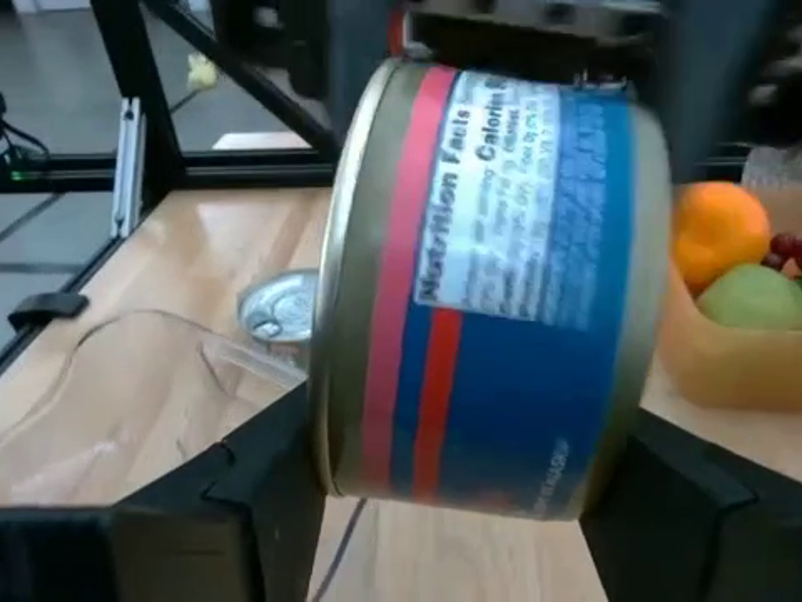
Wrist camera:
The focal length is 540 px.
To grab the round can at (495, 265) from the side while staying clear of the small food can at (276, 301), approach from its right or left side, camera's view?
right
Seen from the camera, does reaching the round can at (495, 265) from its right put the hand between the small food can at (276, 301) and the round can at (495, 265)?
no
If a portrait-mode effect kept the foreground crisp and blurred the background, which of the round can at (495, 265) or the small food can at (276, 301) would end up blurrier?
the small food can
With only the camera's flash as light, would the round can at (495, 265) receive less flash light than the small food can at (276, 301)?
no
